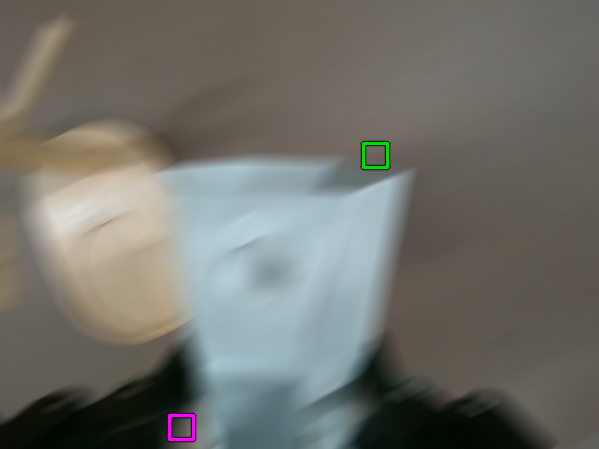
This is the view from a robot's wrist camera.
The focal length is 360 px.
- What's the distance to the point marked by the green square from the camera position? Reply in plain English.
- 39.4 centimetres.
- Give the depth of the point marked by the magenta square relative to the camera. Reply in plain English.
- 40.0 centimetres or so.
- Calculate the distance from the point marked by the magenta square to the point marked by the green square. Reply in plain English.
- Around 36.8 centimetres, point to point.
